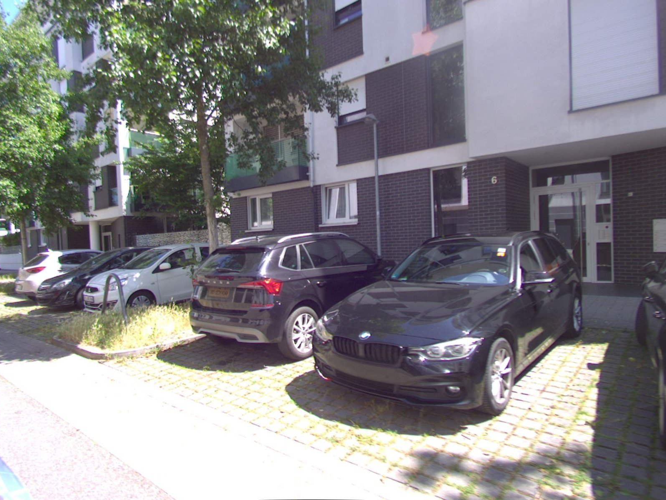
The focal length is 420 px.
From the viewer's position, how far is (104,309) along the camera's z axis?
297 inches

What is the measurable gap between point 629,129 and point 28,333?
1183 centimetres

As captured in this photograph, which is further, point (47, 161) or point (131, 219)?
point (131, 219)

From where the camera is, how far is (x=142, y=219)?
21284 millimetres

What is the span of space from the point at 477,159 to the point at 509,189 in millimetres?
1018

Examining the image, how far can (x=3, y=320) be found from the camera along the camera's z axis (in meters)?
9.54

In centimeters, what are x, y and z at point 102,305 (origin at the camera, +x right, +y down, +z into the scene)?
(-461, 108, 810)

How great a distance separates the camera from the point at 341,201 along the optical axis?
1297 centimetres

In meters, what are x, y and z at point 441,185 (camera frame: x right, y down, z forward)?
(2.85, -1.66, 11.13)

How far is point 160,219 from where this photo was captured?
75.6 ft

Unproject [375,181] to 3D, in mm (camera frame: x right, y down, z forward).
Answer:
(1187, -1865, 11684)

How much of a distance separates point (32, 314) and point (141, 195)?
11.5m

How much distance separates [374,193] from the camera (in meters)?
11.8

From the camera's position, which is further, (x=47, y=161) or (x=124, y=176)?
(x=124, y=176)

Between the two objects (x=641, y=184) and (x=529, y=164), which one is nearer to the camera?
(x=641, y=184)

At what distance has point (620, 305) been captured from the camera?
23.9ft

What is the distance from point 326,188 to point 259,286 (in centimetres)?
860

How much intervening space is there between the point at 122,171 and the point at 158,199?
441 cm

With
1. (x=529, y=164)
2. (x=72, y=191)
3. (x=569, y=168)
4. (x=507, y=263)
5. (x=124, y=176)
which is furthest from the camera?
(x=124, y=176)

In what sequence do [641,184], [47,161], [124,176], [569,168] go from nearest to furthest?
[641,184]
[569,168]
[47,161]
[124,176]

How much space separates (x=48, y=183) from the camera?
18006mm

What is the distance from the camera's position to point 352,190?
12.6m

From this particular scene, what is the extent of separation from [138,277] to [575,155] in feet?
33.3
